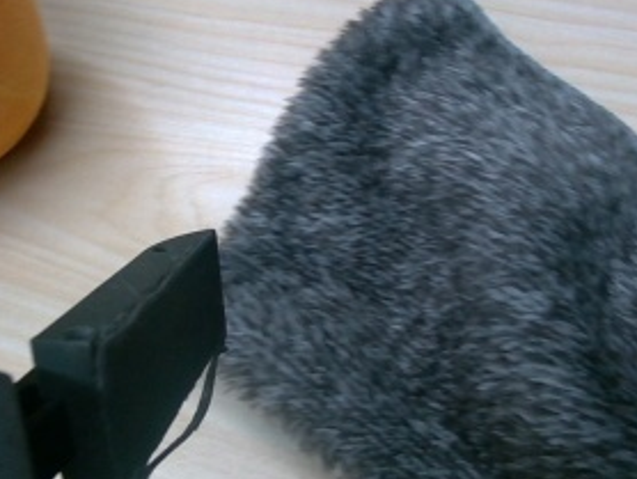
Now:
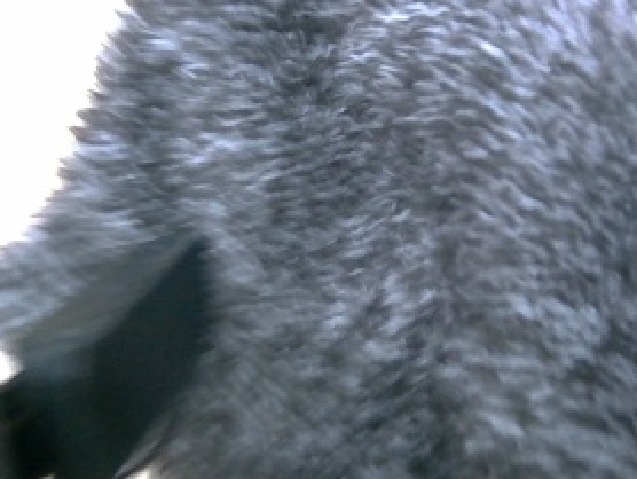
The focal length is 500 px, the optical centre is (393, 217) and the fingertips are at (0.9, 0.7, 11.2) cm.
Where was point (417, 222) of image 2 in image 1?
[440, 262]
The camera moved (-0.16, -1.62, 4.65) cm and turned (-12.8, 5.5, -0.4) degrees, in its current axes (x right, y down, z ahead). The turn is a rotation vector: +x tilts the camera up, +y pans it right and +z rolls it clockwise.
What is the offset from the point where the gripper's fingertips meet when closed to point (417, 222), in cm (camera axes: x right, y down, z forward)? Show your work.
Match in image 1: (440, 262)
Lens distortion: small
Without the rotation = (440, 262) rotated by (12.8, -5.5, 0.4) degrees = (392, 150)
Shift in y = 150 - 222 = -72 px
Pixels from centre = 150 - 217 = -67 px
Depth = (focal length * move down - pixels from centre * move ahead) / shift = (500 * (-1.62) - (-67) * 4.65) / (-72) = (-810 - (-311.55)) / (-72) = -498.45 / (-72) = 6.9 cm
Right of the camera = (x - centre x) * depth / focal length = (417 - 393) * 6.9 / 500 = 0.3 cm
Down from the camera = (y - centre y) * depth / focal length = (222 - 217) * 6.9 / 500 = 0.1 cm
From the fingertips = (right, down, depth) - fingertips = (0.3, 0.1, 6.9) - (0.9, 0.7, 11.2) = (-0.6, -0.6, -4.3) cm
Would the fingertips close on that exact spot? no
